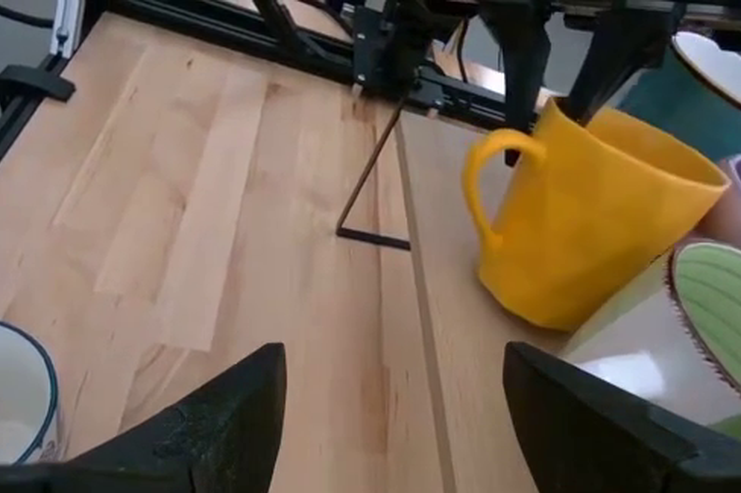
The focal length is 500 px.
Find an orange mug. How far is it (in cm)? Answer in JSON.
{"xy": [586, 213], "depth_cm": 22.1}
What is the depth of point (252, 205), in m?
0.467
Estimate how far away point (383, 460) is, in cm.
36.6
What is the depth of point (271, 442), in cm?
9.1
